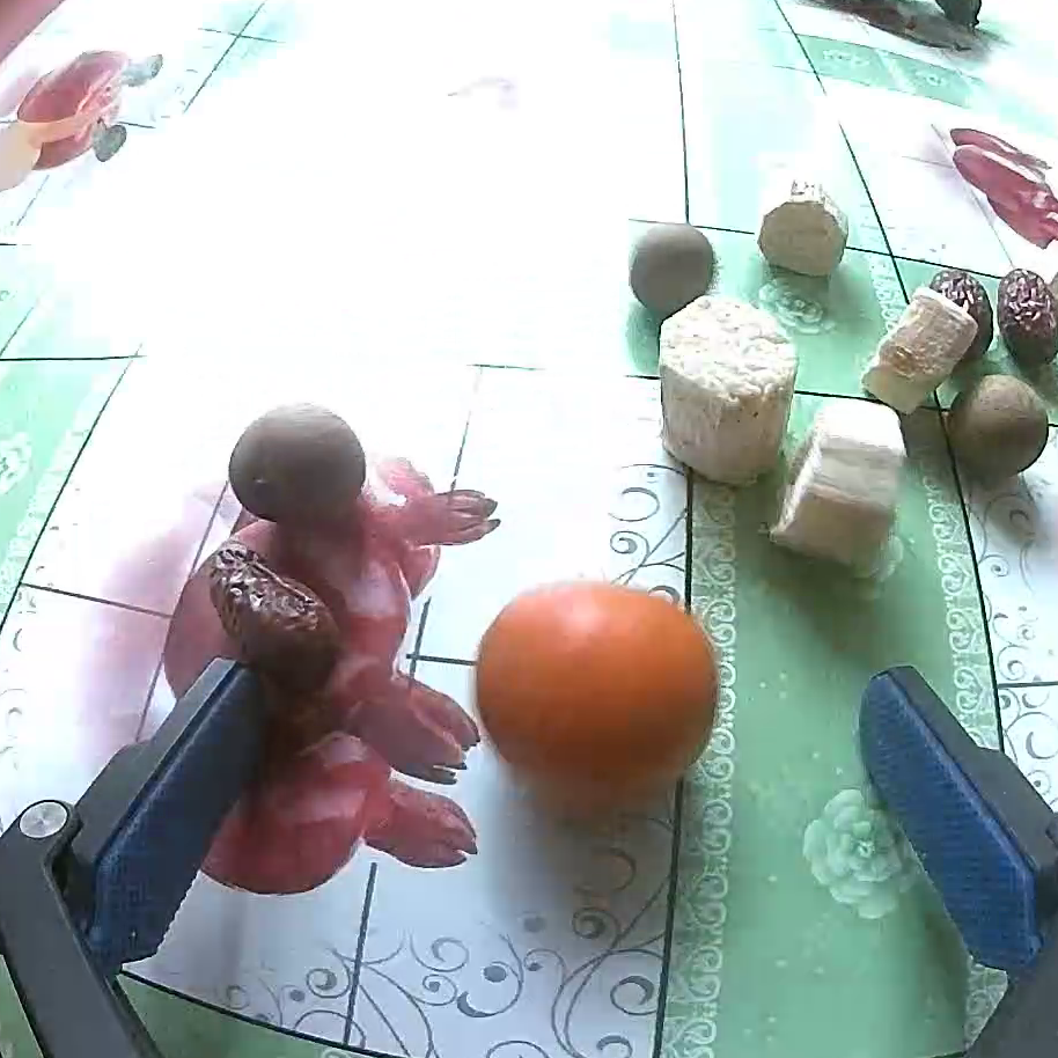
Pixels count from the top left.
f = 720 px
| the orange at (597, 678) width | 0.032 m |
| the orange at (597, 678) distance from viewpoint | 0.085 m |
